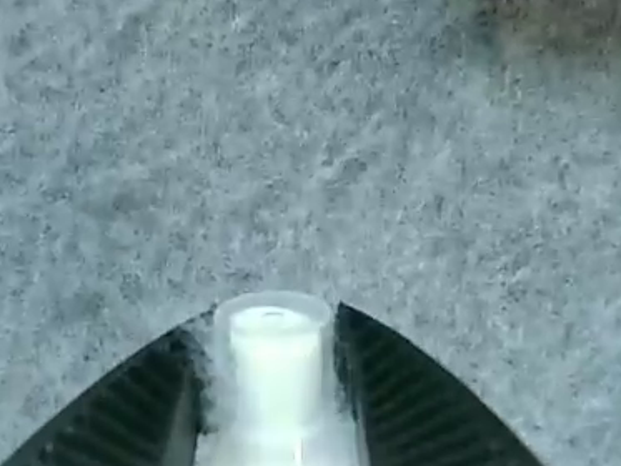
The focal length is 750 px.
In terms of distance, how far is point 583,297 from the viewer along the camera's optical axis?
0.17m

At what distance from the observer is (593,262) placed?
0.17 m

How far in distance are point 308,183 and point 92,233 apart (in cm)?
5.2

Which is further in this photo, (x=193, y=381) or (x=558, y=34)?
(x=558, y=34)

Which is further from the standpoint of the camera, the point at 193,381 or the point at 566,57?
the point at 566,57

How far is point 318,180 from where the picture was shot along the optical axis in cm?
17.1

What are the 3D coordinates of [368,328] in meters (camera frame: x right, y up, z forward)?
(0.010, -0.016, 0.129)

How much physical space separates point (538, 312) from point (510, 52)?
0.191 ft

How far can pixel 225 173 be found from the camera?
172mm

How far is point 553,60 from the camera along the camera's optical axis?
168mm

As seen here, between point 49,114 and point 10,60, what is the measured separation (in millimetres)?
15

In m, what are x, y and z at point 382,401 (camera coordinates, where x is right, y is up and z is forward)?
(0.010, -0.024, 0.108)

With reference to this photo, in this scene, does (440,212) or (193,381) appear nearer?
(193,381)

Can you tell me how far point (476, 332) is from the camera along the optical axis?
175 mm

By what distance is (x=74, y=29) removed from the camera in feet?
0.55

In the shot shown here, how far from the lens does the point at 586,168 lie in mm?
170

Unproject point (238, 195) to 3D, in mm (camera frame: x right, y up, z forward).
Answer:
(-16, 9, 172)

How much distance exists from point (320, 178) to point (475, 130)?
0.118 feet

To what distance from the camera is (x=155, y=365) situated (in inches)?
4.66

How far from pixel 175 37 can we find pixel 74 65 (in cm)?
2.4

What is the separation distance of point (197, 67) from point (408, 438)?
4.03 inches
